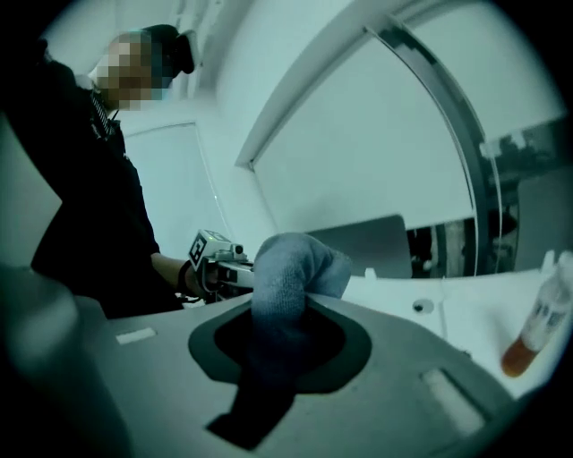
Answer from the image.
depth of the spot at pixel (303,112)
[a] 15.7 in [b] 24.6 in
[b] 24.6 in

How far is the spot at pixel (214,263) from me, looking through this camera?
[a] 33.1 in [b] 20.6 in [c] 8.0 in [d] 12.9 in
[c] 8.0 in

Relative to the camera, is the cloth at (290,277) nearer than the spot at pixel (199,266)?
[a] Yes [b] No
[a] Yes

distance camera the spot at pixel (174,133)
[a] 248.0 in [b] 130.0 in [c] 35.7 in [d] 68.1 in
[c] 35.7 in

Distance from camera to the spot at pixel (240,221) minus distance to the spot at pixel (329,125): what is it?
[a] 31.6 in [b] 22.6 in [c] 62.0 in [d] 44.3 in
[b] 22.6 in

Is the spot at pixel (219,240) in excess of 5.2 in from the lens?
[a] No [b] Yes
[b] Yes

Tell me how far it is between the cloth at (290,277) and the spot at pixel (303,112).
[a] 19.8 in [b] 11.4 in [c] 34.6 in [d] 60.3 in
[c] 34.6 in

